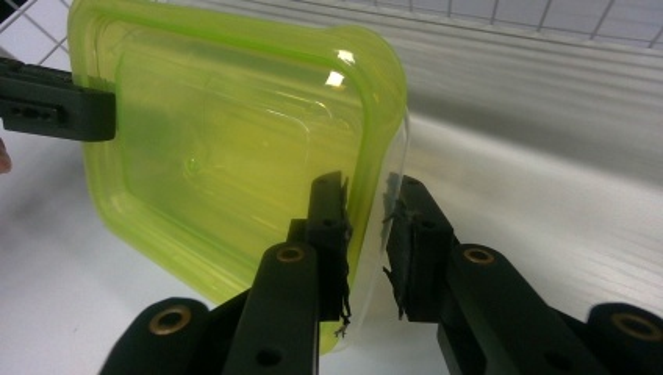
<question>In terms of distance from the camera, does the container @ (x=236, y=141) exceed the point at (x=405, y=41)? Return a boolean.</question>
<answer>False</answer>
